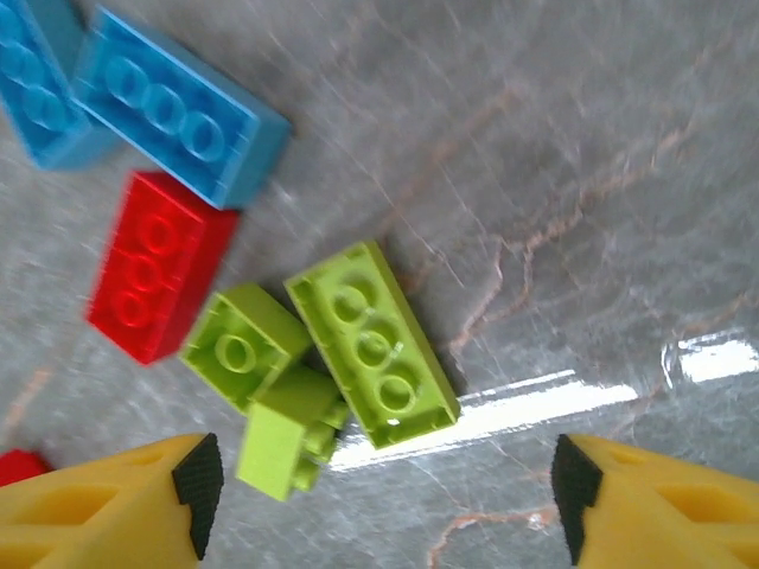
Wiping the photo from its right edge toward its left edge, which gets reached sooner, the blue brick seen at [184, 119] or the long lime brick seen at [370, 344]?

The long lime brick

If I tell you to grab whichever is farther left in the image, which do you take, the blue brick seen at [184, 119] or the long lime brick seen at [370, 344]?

The blue brick

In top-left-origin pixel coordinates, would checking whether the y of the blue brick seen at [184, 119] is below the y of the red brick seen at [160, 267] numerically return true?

Yes

